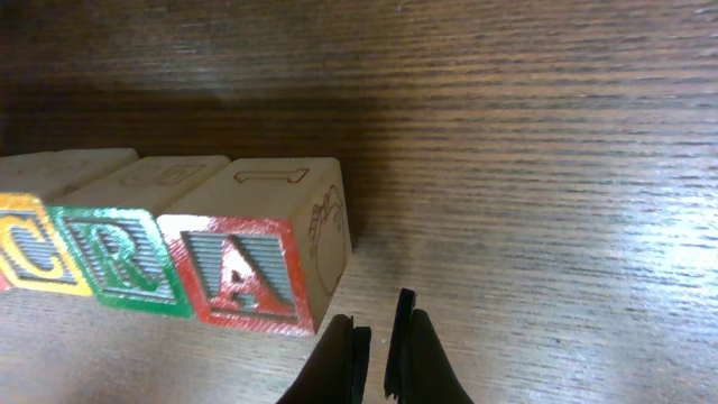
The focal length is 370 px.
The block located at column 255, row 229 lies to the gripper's left.
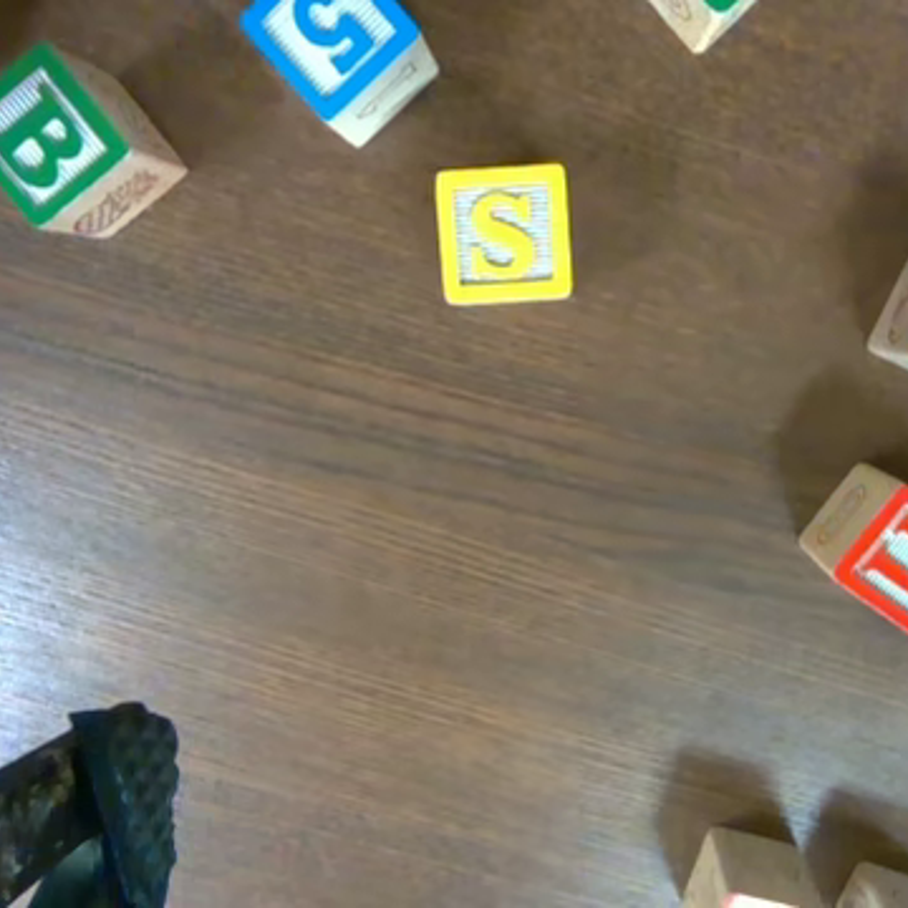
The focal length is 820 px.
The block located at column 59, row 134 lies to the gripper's left.
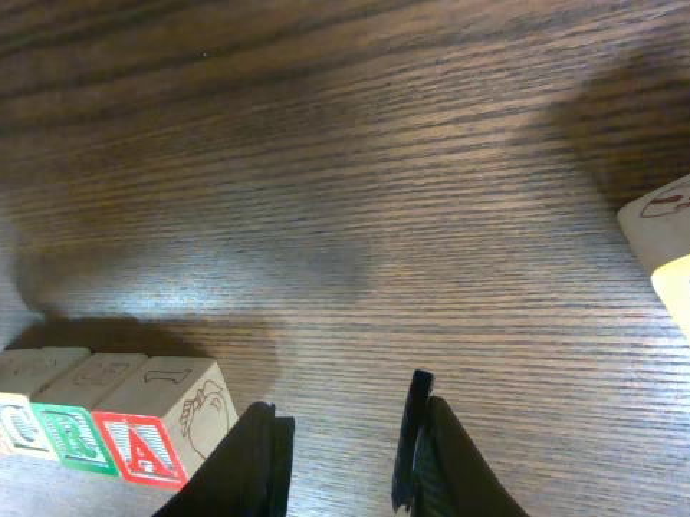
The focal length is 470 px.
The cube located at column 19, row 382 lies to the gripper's left.
